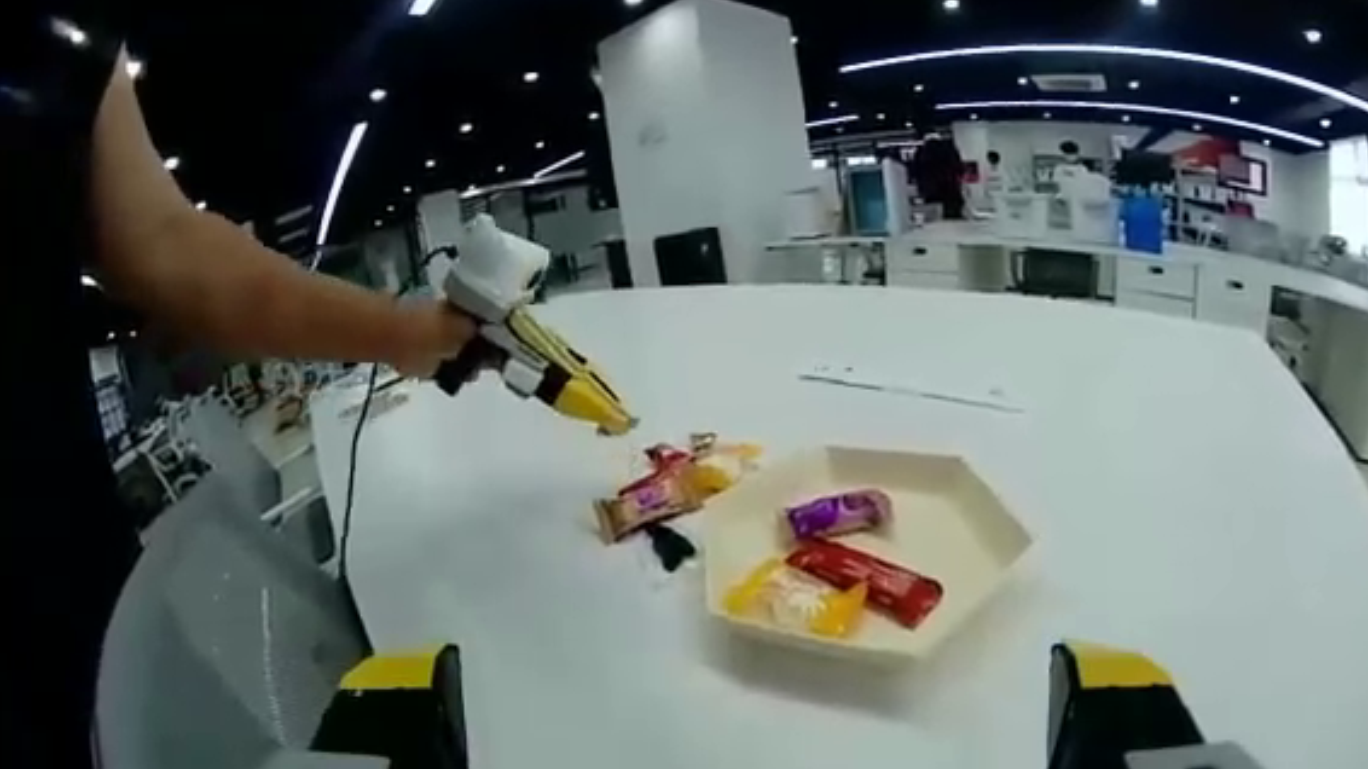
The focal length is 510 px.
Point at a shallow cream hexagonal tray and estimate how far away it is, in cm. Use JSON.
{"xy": [955, 535], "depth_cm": 33.0}
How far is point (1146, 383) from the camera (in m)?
0.514
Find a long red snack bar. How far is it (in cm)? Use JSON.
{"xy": [902, 591], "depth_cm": 27.4}
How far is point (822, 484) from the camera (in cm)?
40.5
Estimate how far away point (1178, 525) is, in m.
0.285
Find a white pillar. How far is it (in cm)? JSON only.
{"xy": [699, 81], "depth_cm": 260.5}
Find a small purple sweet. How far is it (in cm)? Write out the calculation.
Location: (854, 511)
Edges: (788, 525), (890, 504)
Apparent size = √((890 - 788)² + (525 - 504)²) = 104 px
Physical size ≈ 7.3 cm
Distance from the camera = focal length · physical size / apparent size = 510 · 7.3 / 104 = 35.8 cm
